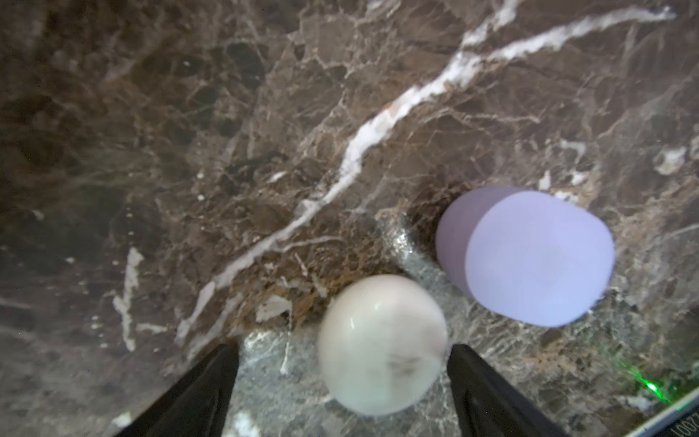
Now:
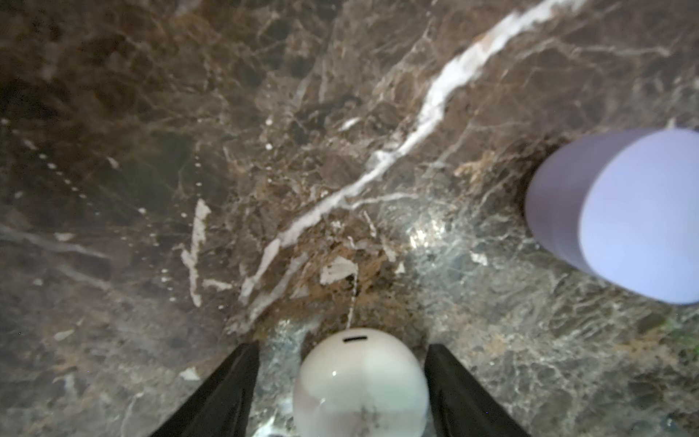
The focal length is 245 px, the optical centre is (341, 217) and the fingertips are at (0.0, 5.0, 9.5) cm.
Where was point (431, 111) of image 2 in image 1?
[350, 165]
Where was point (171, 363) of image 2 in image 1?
[103, 410]
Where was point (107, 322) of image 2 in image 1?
[31, 374]
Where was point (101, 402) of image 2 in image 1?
out of view
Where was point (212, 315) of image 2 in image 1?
[147, 358]
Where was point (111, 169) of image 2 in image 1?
[36, 221]
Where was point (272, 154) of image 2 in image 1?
[204, 204]
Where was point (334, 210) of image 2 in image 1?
[267, 253]
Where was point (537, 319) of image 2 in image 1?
[457, 341]
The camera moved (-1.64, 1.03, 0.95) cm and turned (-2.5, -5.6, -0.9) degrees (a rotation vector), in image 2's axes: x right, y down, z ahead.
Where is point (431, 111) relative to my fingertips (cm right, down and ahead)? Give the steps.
In image 1: (350, 165)
Lens distortion: small
Without the rotation = (350, 165) rotated by (2.5, 5.6, 0.9) degrees = (375, 154)
Shift in x = 375 - 431 = -56 px
Pixels from centre = 375 - 341 = 34 px
Depth = (focal length * move right - pixels from centre * move ahead) / shift = (245 * (-1.64) - 34 * 0.95) / (-56) = (-401.8 - 32.3) / (-56) = -434.1 / (-56) = 7.8 cm
Right of the camera ≈ 2.8 cm
Down from the camera ≈ -3.2 cm
From the fingertips = (right, down, depth) - fingertips = (2.8, -3.2, 7.8) - (0.0, 5.0, 9.5) = (2.8, -8.2, -1.7) cm
Is that point where the fingertips would close? no
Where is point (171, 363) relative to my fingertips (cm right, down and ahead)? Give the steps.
In image 1: (103, 410)
Lens distortion: small
Without the rotation = (103, 410) rotated by (2.5, 5.6, 0.9) degrees = (149, 375)
Shift in x = 149 - 171 = -22 px
Pixels from centre = 149 - 341 = -192 px
Depth = (focal length * move right - pixels from centre * move ahead) / shift = (245 * (-1.64) - (-192) * 0.95) / (-22) = (-401.8 - (-182.4)) / (-22) = -219.4 / (-22) = 10.0 cm
Right of the camera ≈ -7.0 cm
Down from the camera ≈ 5.6 cm
From the fingertips = (right, down, depth) - fingertips = (-7.0, 5.6, 10.0) - (0.0, 5.0, 9.5) = (-7.0, 0.6, 0.5) cm
Is that point where the fingertips would close? no
